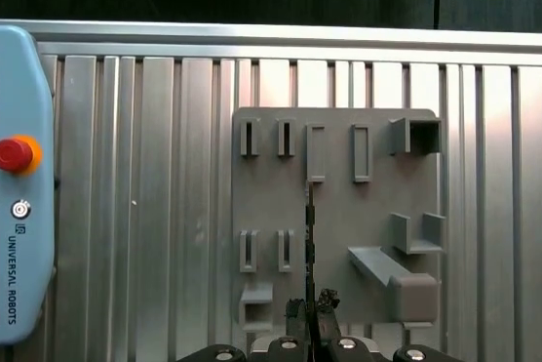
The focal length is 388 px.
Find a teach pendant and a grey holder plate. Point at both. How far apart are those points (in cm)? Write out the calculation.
Teach pendant: pixel (3, 189), depth ≈ 35.0 cm
Grey holder plate: pixel (334, 218), depth ≈ 39.0 cm
Offset across the image ≈ 31.0 cm
Depth offset = 39.0 − 35.0 = 4.0 cm
Total distance = √(offset across the image² + depth offset²) = √(31.0² + 4.0²) = 31.3 cm
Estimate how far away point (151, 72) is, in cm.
39.6
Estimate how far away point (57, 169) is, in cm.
38.6
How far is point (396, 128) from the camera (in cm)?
38.1
